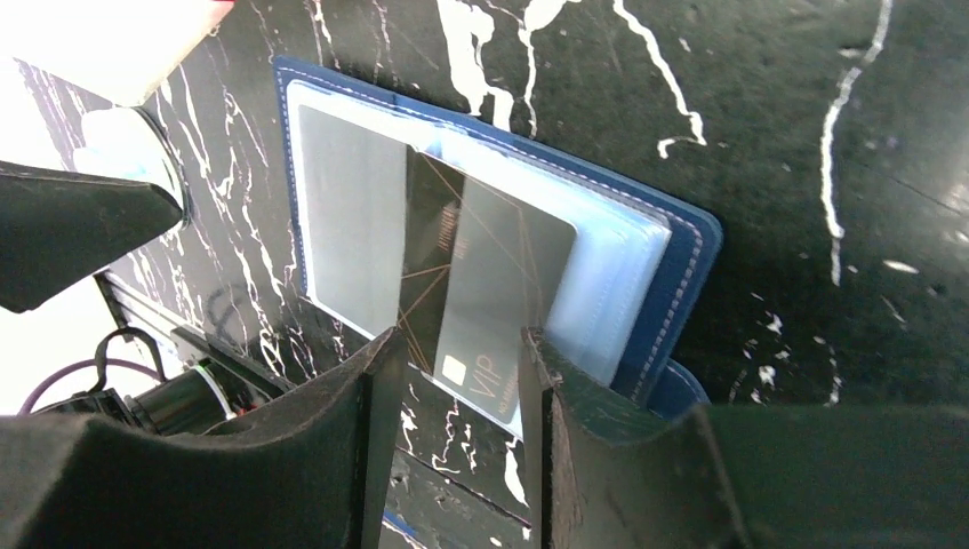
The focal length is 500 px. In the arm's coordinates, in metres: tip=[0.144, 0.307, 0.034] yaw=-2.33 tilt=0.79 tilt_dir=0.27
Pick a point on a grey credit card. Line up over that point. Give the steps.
Grey credit card: at (513, 240)
Going straight down, the gripper lands at: (487, 319)
Error right in the image ≈ 0.009 m
Error up in the image ≈ 0.029 m
Image right, in the arm's axes = (cos(yaw), sin(yaw)) = (cos(-2.33), sin(-2.33)) = (-0.688, -0.725)
Image up, in the arm's axes = (-sin(yaw), cos(yaw)) = (0.725, -0.688)
Move = error right × image right + error up × image up = 0.009 × (-0.688, -0.725) + 0.029 × (0.725, -0.688) = (0.015, -0.026) m
Goal = tip + move = (0.144, 0.307) + (0.015, -0.026) = (0.159, 0.281) m
Distance to move = √(0.015² + (-0.026)²) = 0.030 m
Lined up already (within 0.02 m)? 0.030 ≥ 0.02, so no
